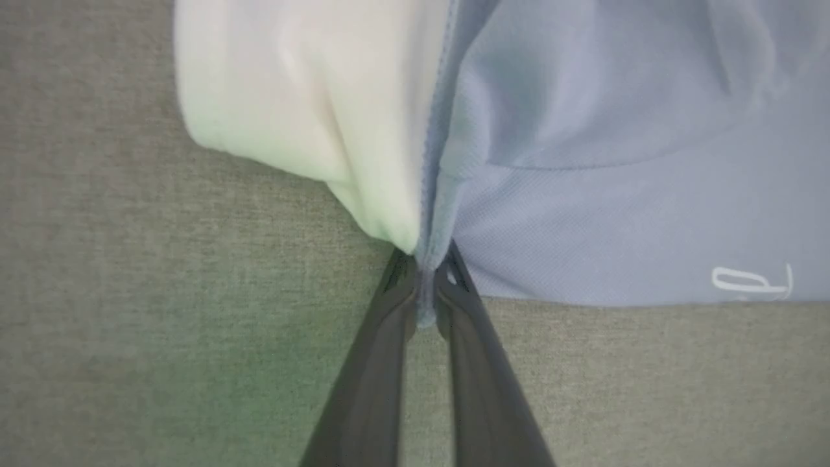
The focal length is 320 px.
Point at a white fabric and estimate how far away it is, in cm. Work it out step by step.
Position in the image: (307, 73)
Edges: (187, 126), (426, 126)
Size in pixels = 426 - 187 = 239 px
True size ≈ 6.0 cm
Depth = focal length · true size / size in pixels = 320 · 6.0 / 239 = 8.0 cm
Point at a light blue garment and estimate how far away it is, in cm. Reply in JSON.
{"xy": [629, 154], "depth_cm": 10.1}
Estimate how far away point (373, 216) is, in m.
0.087
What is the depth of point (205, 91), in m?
0.077
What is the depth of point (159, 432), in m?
0.087
